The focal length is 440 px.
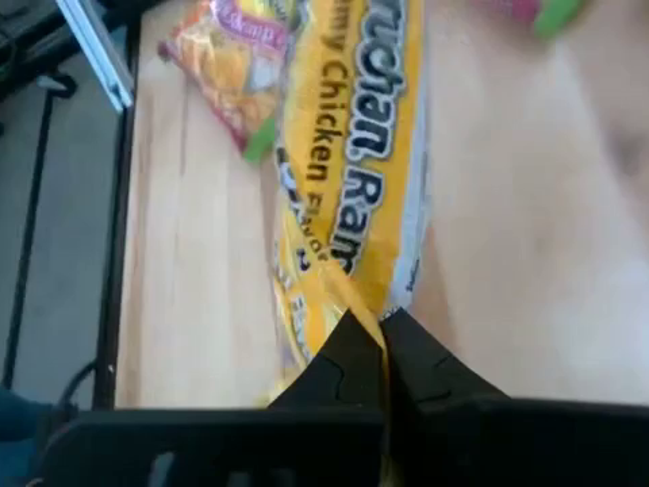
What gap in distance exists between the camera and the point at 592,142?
0.209 metres

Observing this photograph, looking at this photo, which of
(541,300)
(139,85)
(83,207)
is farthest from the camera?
(83,207)

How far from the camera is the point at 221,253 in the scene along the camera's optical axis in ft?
0.952

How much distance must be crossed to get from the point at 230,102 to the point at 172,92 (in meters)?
0.112

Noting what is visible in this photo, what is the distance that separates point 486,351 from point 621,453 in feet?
0.586

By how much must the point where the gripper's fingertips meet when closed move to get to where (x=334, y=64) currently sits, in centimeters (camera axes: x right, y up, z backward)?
(-0.7, 6.4, -0.1)

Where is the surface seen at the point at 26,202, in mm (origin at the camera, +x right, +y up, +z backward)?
(-1304, 180, -1884)

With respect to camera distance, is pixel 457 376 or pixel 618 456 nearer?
pixel 618 456

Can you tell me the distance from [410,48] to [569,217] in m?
0.136

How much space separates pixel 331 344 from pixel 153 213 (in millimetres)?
288

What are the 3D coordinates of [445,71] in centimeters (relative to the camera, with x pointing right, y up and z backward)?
(7.1, 10.1, -25.6)

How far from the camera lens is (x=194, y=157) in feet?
1.085

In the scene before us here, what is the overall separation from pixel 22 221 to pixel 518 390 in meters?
2.168

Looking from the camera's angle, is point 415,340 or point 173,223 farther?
point 173,223

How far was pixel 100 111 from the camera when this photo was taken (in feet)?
6.045

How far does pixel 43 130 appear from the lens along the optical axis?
2008 millimetres

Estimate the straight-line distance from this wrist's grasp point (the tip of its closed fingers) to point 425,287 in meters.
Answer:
0.122

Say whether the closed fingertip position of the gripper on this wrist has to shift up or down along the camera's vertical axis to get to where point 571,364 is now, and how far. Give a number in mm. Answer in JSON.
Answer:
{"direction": "down", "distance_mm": 32}

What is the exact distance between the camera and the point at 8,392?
783mm

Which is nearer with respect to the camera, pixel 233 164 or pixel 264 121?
pixel 264 121

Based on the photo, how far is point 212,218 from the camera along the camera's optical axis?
0.994 feet

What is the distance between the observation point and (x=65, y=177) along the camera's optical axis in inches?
70.89

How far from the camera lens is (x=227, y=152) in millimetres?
316

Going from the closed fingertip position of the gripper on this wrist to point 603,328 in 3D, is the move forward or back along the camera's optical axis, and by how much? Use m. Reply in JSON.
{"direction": "forward", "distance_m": 0.076}

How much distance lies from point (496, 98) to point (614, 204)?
0.083m

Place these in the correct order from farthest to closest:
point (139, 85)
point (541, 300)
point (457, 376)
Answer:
point (139, 85) → point (541, 300) → point (457, 376)

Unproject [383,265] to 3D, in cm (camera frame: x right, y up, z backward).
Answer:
(1.4, -0.5, -10.4)
